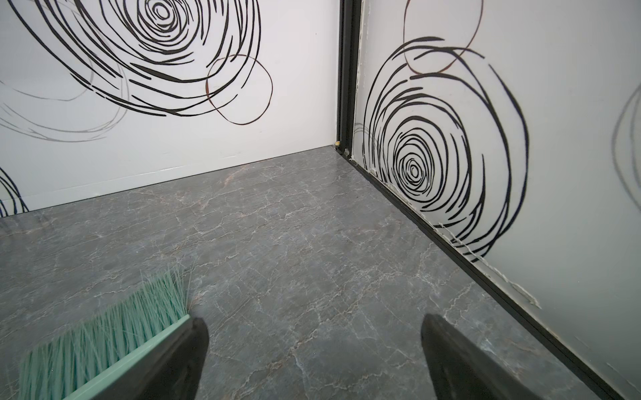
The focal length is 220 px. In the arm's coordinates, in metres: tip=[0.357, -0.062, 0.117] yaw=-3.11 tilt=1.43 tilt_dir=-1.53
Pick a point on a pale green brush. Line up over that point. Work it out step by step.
Pale green brush: at (76, 364)
Going straight down, the gripper lands: below the image
Gap right in the image ≈ -0.206 m
Gap up in the image ≈ 0.034 m
Image right, in the arm's axes = (cos(yaw), sin(yaw)) = (cos(-3.11), sin(-3.11)) = (-1.000, -0.032)
Image up, in the arm's axes = (-sin(yaw), cos(yaw)) = (0.032, -1.000)
Move = gap right * image right + gap up * image up = -0.206 * (-1.000, -0.032) + 0.034 * (0.032, -1.000) = (0.207, -0.027) m
Target = tip + move = (0.357, -0.062) + (0.207, -0.027) = (0.564, -0.089) m
Distance to move = sqrt(0.207^2 + (-0.027)^2) = 0.209 m
Already lined up (within 0.02 m)? 0.209 >= 0.02, so no
